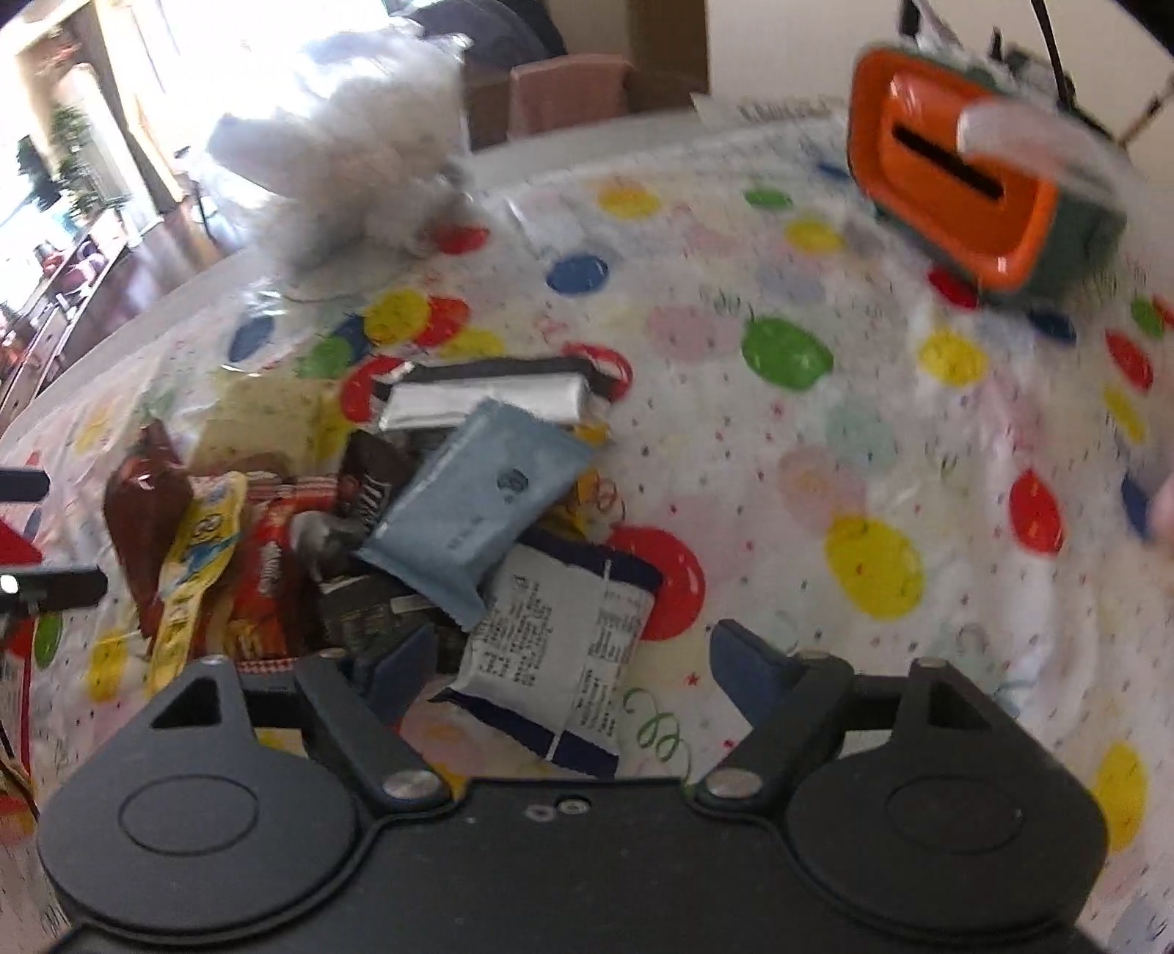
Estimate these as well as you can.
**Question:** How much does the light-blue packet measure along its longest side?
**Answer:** around 79 mm

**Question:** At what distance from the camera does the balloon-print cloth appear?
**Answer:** around 217 mm

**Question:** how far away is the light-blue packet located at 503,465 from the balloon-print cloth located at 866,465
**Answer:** around 155 mm

